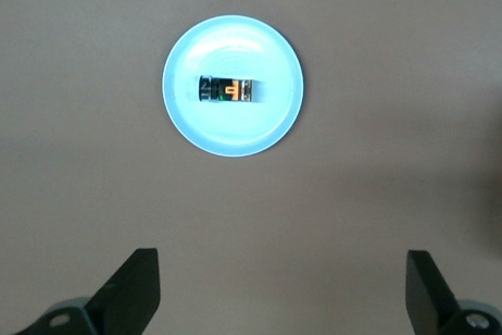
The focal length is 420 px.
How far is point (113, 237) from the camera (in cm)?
59.2
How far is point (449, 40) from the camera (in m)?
0.57
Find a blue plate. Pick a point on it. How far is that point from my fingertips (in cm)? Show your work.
Where the fingertips would meet: at (282, 273), depth: about 16.4 cm
Blue plate: at (234, 47), depth: about 55.9 cm
Ahead = object depth - fingertip depth = 55.9 - 16.4 = 39.5 cm
Right of the fingertips: about -8.9 cm
Down from the fingertips: about -15.1 cm
Straight-line distance = sqrt(ahead^2 + right^2 + down^2) = sqrt(39.5^2 + (-8.9)^2 + (-15.1)^2) = 43.2 cm
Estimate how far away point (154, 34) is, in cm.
56.4
